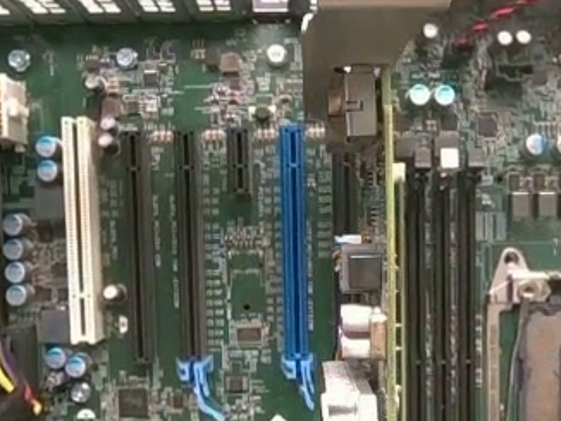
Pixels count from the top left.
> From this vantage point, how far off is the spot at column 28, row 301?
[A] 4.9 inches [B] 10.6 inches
B
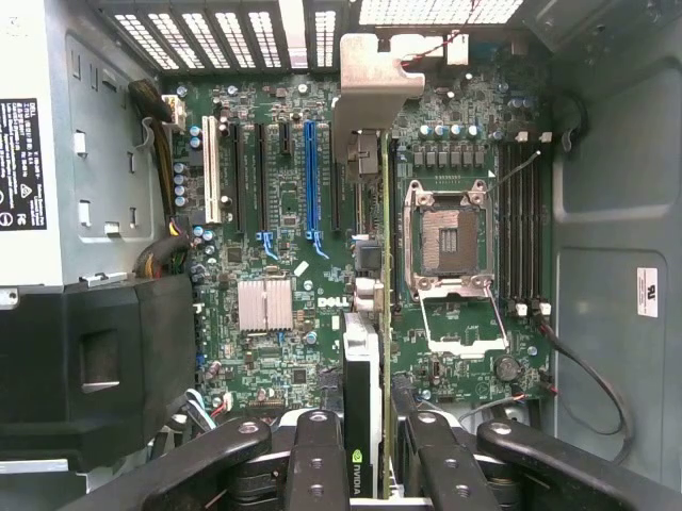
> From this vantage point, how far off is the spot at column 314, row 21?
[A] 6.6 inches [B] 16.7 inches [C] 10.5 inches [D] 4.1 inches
C
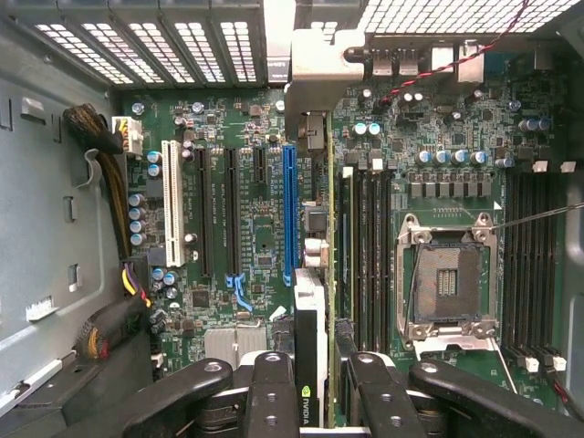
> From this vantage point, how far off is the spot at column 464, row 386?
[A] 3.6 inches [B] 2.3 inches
A
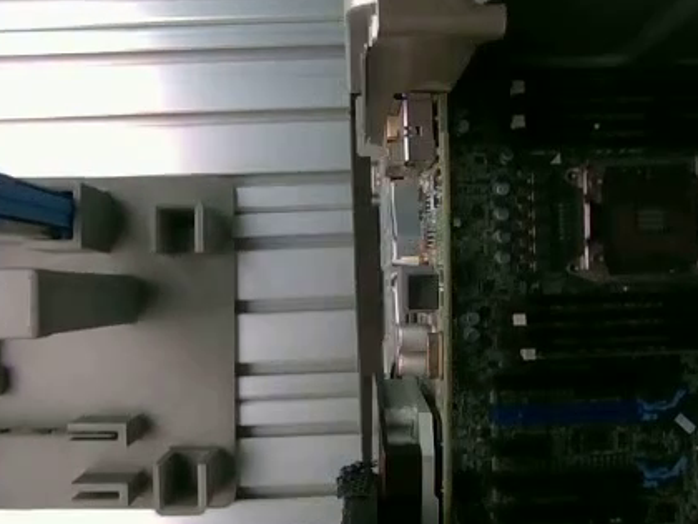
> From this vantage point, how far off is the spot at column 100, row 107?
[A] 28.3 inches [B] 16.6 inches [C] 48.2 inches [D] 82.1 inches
B
